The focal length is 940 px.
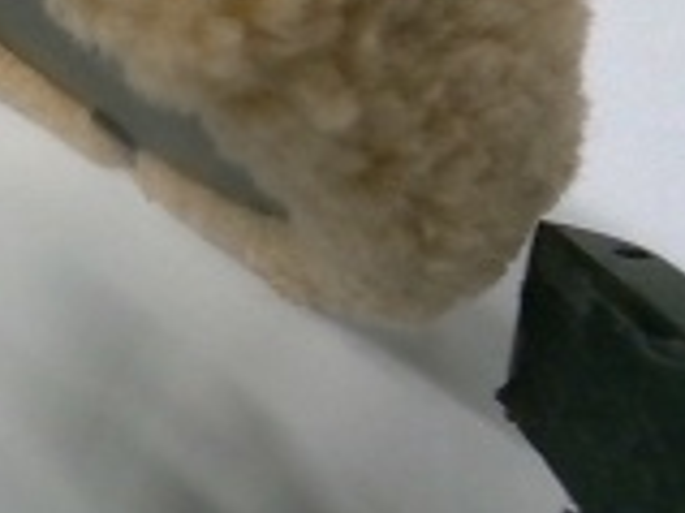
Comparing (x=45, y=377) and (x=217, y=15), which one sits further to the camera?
(x=45, y=377)

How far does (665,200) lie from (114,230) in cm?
9.3

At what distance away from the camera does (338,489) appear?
0.14 meters

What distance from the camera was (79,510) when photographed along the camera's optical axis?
0.14m

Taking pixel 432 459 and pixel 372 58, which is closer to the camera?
pixel 372 58

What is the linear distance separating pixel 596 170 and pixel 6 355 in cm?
10.5

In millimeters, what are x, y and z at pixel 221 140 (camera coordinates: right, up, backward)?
(-9, 8, -66)

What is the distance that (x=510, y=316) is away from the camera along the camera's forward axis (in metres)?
0.16

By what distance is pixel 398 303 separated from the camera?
0.09 metres

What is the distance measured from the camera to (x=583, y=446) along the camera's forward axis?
9.0cm

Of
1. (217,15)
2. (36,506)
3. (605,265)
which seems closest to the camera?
(217,15)

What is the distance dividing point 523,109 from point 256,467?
8.5cm

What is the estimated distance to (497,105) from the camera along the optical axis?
0.230 feet

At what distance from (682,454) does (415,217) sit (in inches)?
1.09

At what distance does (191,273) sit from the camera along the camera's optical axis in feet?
0.51

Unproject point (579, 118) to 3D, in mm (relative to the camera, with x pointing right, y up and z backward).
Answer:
(20, 12, -86)

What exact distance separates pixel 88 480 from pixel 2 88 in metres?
0.07

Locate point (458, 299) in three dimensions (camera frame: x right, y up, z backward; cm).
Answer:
(1.0, -0.4, -9.3)

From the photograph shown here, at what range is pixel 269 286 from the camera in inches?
6.01

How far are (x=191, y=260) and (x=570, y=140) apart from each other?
8.4 cm

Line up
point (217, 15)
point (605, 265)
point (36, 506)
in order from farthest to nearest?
point (36, 506), point (605, 265), point (217, 15)

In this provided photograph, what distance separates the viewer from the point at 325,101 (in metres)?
0.06
